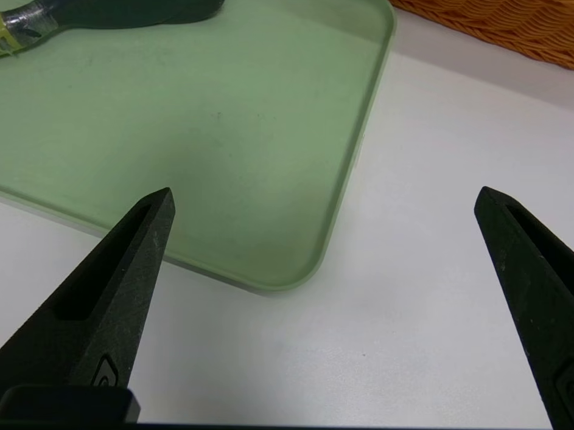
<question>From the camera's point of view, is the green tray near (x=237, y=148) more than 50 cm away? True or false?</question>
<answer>false</answer>
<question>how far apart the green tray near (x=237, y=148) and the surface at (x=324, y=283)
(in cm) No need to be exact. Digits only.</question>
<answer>12</answer>
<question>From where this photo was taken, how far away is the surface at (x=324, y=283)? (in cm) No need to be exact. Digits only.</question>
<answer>27</answer>
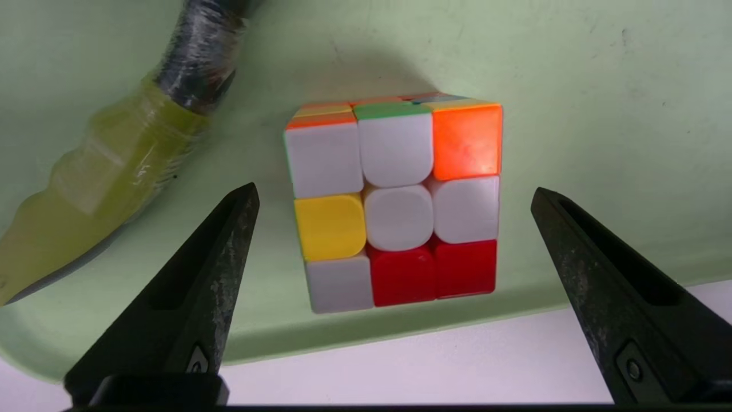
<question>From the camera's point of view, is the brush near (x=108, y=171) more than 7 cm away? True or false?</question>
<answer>true</answer>
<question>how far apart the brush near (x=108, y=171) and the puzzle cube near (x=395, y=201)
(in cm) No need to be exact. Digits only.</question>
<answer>9</answer>
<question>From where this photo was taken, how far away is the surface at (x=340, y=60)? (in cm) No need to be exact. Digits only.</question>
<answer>14</answer>
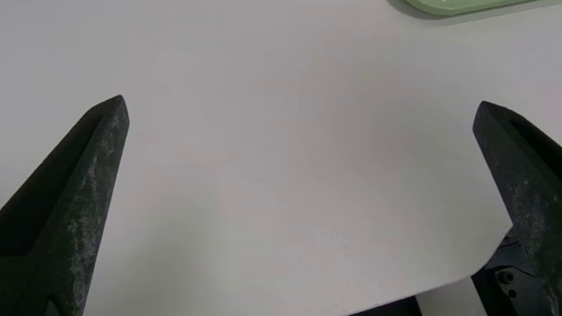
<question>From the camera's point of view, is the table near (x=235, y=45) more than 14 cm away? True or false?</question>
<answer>true</answer>
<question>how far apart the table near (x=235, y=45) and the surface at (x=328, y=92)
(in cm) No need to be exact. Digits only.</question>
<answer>7</answer>
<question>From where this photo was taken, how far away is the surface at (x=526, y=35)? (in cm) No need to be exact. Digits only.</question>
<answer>34</answer>
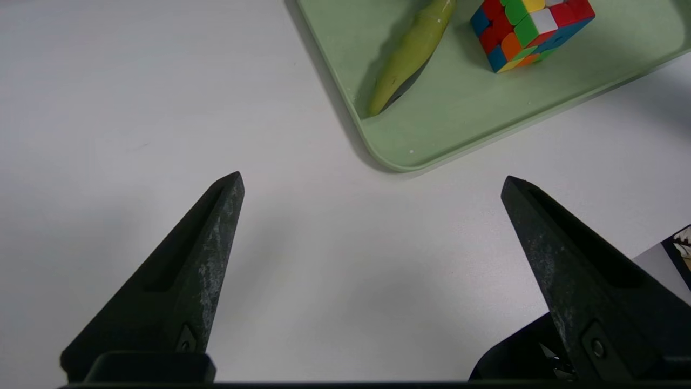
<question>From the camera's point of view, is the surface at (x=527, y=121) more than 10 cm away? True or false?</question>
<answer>true</answer>
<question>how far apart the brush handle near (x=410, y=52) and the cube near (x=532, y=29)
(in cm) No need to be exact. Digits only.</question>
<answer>9</answer>
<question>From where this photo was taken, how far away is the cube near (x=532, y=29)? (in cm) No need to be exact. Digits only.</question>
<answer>25</answer>
